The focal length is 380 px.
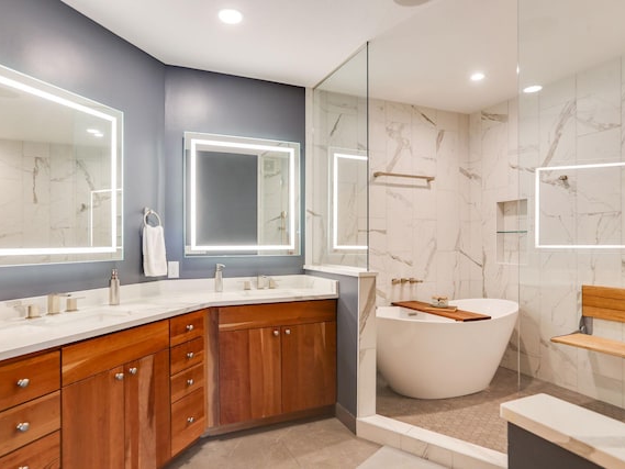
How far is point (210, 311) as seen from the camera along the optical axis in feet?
7.84

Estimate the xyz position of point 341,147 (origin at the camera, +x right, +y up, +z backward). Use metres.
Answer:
(0.22, 0.68, -2.97)

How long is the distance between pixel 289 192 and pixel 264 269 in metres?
0.68

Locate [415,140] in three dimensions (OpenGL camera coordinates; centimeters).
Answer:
(106, 97, -391)

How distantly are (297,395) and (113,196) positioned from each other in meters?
1.80

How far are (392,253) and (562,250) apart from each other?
190cm

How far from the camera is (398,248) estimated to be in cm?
376

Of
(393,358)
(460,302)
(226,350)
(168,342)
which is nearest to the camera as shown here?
(168,342)

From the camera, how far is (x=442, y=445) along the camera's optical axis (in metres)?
2.17

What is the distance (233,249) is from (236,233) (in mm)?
133

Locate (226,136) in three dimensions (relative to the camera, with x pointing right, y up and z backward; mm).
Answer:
(-677, 770, -2956)

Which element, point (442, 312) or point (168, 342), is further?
point (442, 312)

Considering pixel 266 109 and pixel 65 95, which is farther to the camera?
pixel 266 109

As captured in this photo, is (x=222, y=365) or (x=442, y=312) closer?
(x=222, y=365)

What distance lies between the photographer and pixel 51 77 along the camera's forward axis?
2.03m

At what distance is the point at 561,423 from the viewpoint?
96 centimetres

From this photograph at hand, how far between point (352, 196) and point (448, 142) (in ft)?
5.94

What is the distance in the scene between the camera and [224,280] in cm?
292

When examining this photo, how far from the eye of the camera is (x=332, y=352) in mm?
2695

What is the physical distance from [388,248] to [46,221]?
2780 millimetres

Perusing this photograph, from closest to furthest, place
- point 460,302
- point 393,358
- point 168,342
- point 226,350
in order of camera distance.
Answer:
1. point 168,342
2. point 226,350
3. point 393,358
4. point 460,302

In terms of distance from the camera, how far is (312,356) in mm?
2631

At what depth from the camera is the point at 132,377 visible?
1.81 meters
